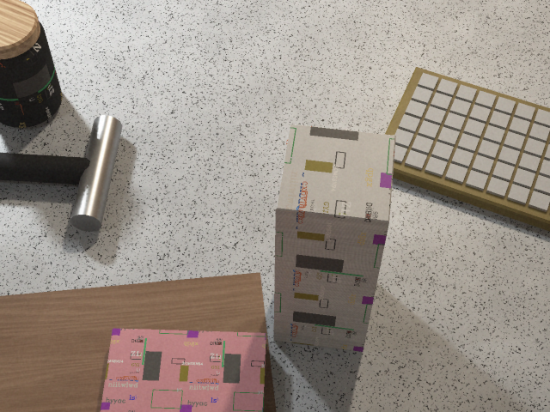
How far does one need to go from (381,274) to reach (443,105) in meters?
0.188

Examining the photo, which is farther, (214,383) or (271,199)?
(271,199)

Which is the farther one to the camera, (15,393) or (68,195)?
(68,195)

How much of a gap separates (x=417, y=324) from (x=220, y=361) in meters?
0.166

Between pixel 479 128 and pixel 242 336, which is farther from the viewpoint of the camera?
pixel 479 128

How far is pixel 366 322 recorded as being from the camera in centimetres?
68.3

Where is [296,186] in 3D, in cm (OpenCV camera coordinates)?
(1.4, -1.2, 58.3)

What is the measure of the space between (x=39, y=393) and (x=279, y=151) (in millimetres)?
305

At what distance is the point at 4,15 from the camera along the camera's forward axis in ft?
2.581

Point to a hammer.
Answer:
(75, 172)

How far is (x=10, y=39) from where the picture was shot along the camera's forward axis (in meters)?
0.771

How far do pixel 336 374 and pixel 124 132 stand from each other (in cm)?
31.1

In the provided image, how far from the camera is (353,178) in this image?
587 millimetres

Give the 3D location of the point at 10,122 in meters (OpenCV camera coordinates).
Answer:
(-0.246, -0.078, 0.841)

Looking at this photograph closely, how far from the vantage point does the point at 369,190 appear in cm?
58.2

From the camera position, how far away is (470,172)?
0.808m

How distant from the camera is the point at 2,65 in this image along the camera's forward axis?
779 mm

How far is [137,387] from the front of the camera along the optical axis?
688 mm
